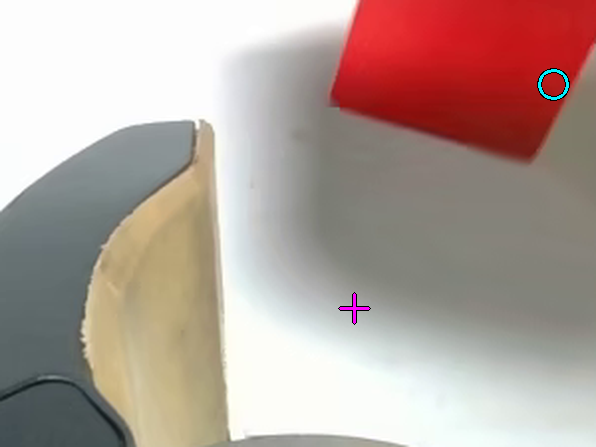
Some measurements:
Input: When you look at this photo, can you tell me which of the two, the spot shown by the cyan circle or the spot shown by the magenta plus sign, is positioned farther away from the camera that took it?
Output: the spot shown by the magenta plus sign
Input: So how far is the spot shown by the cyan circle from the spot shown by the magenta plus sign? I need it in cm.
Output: around 10.6 centimeters
